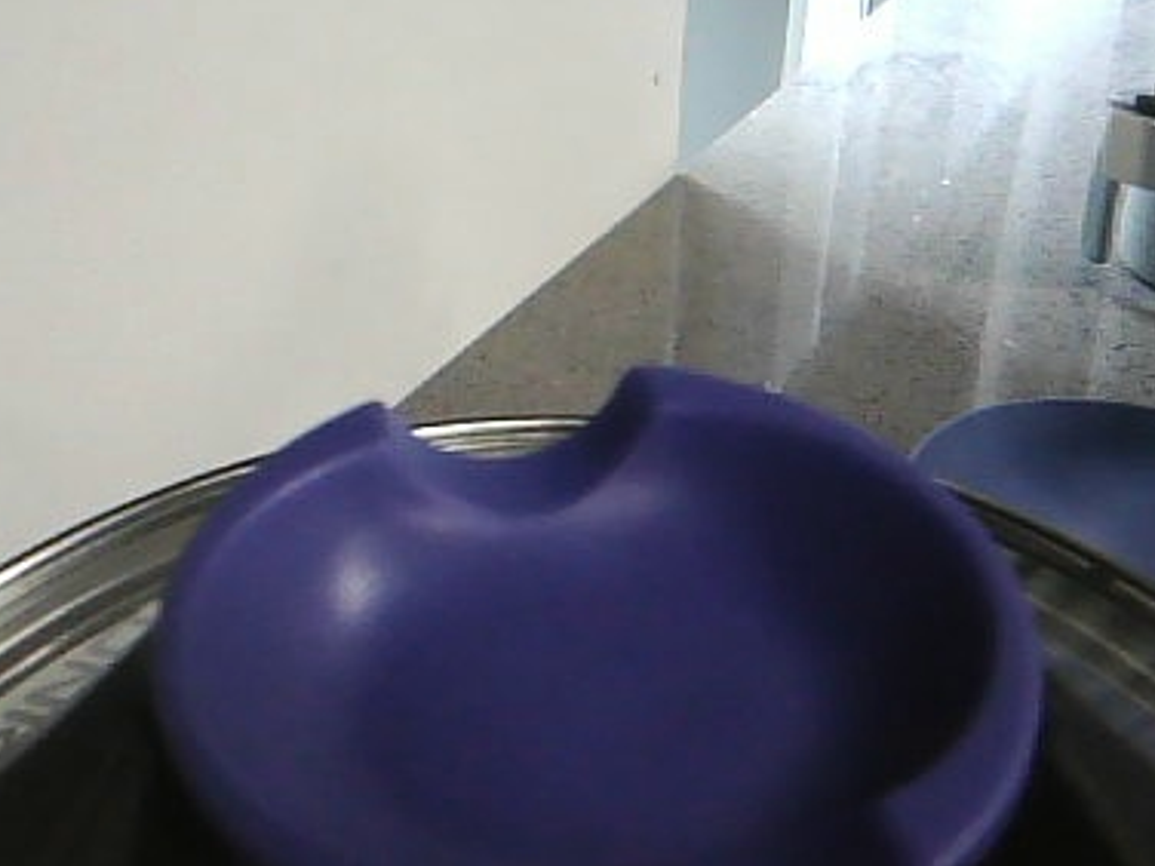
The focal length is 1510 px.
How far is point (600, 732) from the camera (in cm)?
11.1
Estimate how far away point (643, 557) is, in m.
0.123
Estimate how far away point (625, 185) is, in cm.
79.1
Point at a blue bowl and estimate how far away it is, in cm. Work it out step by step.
Location: (628, 717)
Edge pixels: (194, 542), (1010, 814)
Size in pixels = √((1010 − 194)² + (814 − 542)²) = 860 px
True size ≈ 6.1 cm
Depth = focal length × true size ÷ size in pixels = 1510 × 6.1 ÷ 860 = 10.7 cm
